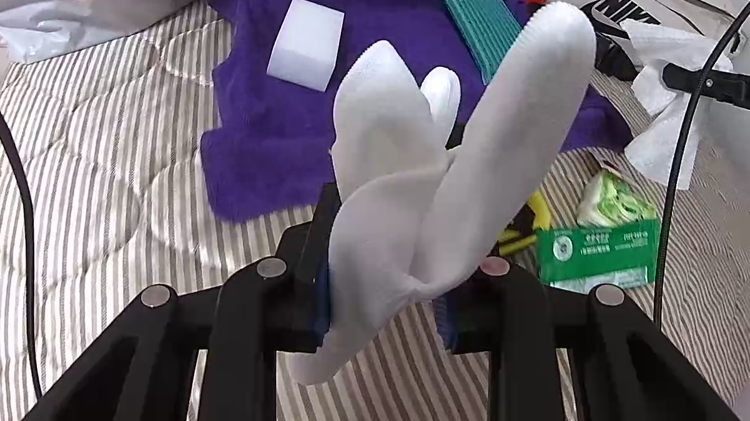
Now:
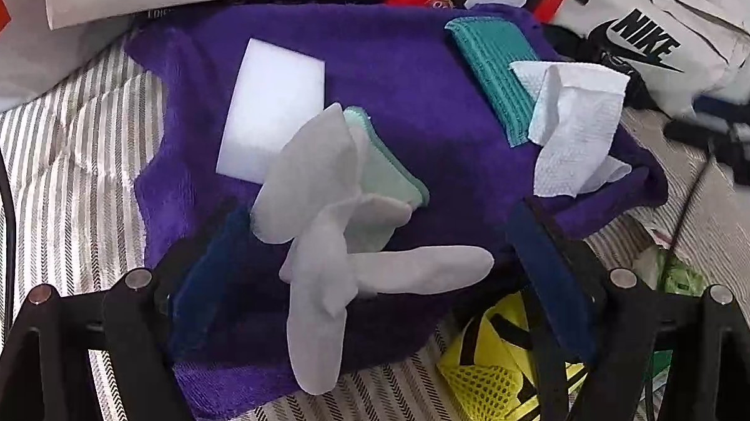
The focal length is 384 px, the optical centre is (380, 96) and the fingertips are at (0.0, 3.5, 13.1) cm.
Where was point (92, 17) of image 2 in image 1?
out of view
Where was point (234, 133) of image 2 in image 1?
[281, 47]
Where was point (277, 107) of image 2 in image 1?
[310, 36]
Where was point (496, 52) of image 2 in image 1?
[478, 17]
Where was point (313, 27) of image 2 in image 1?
out of view
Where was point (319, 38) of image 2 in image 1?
[342, 1]
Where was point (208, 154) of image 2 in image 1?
[261, 64]
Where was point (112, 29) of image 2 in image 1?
out of view
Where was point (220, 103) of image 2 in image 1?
[271, 35]
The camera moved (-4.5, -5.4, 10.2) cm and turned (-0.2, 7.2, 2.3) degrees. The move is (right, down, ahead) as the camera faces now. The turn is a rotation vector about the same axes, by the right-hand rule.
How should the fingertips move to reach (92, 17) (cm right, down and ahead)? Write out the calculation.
Match in image 1: out of view, so can't triangulate
Depth by eye ~ 14.9 cm
Right of the camera ~ -14.4 cm
Down from the camera ~ -3.9 cm
Offset = (right, down, depth) - fingertips = (-14.4, -3.9, 14.9) - (0.0, 3.5, 13.1) = (-14.4, -7.4, 1.8) cm
Between the fingers? no
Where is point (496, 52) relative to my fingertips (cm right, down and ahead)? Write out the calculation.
Match in image 1: (478, 17)
Lens distortion: small
Without the rotation = (478, 17) rotated by (0.2, -7.2, -2.3) degrees = (425, 15)
Disparity in x = 425 - 496 = -71 px
Pixels from centre = 425 - 380 = 45 px
Depth = (focal length * move right - pixels from centre * move ahead) / disparity = (384 * (-4.5) - 45 * 10.2) / (-71) = (-1728 - 459) / (-71) = -2187 / (-71) = 30.8 cm
Right of the camera ~ 9.6 cm
Down from the camera ~ -3.7 cm
Offset = (right, down, depth) - fingertips = (9.6, -3.7, 30.8) - (0.0, 3.5, 13.1) = (9.6, -7.2, 17.7) cm
Between the fingers? no
